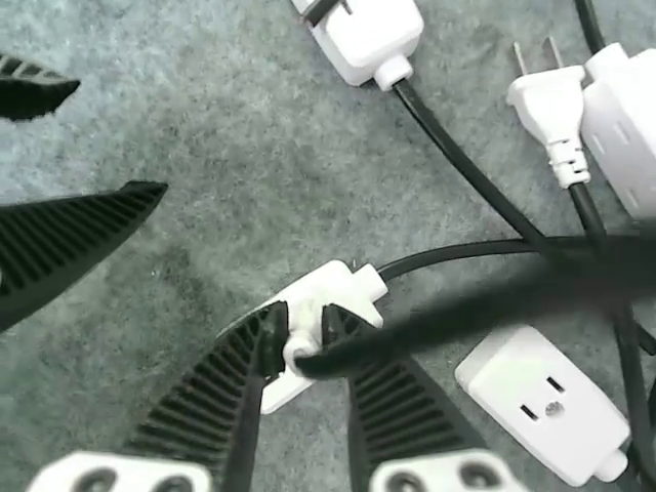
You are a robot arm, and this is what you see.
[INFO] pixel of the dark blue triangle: Can't see any dark blue triangle
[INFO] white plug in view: True
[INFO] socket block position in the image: <539, 401>
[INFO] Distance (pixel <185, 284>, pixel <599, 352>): 14.3 centimeters
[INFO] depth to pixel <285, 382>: 14.3 centimeters
